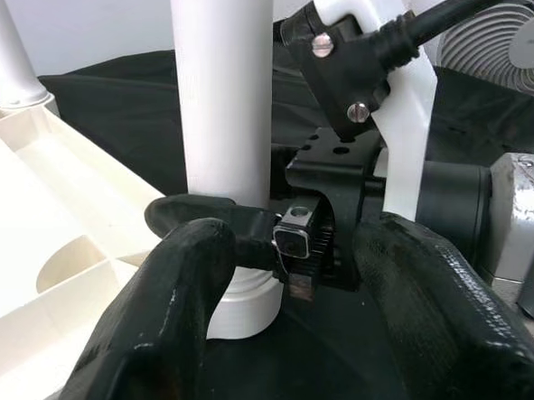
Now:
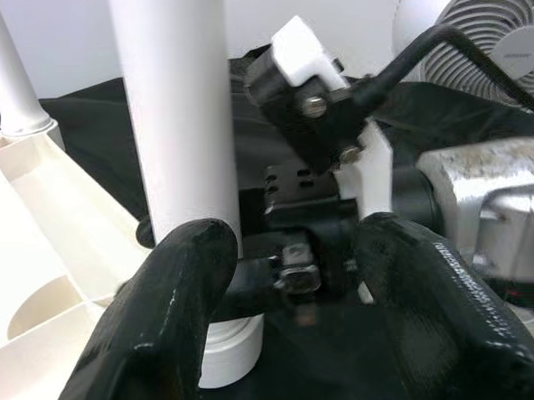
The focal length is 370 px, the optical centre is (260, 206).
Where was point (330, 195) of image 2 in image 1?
[355, 167]
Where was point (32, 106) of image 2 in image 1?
[28, 78]
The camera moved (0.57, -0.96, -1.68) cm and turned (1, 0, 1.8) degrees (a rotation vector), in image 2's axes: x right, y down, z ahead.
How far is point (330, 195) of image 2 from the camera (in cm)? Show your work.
Match in image 1: (355, 167)
Lens distortion: small
Without the rotation = (355, 167) rotated by (-1, 0, -1.8) degrees = (354, 171)
Disparity in x = 354 - 330 = 24 px
Pixels from centre = 354 - 260 = 94 px
Depth = (focal length * move right - pixels from centre * move ahead) / disparity = (370 * 0.57 - 94 * (-1.68)) / 24 = (210.9 - (-157.92)) / 24 = 368.82 / 24 = 15.4 cm
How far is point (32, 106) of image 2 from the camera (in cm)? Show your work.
Match in image 1: (28, 78)
Lens distortion: small
Without the rotation = (28, 78) rotated by (-1, 0, -1.8) degrees = (26, 92)
Disparity in y = 92 - 106 = -14 px
Pixels from centre = 92 - 206 = -114 px
Depth = (focal length * move down - pixels from centre * move ahead) / disparity = (370 * (-0.96) - (-114) * (-1.68)) / (-14) = (-355.2 - 191.52) / (-14) = -546.72 / (-14) = 39.1 cm
